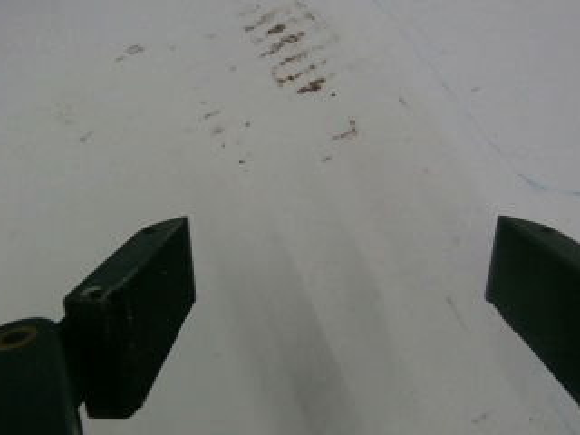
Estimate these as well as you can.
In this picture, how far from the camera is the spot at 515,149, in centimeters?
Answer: 18.7 cm
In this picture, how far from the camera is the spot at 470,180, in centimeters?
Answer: 18.2 cm
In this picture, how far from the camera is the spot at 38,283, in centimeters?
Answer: 17.7 cm
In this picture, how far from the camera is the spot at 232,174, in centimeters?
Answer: 19.1 cm
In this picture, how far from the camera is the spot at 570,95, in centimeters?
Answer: 19.7 cm
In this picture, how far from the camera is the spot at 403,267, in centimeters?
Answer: 16.9 cm
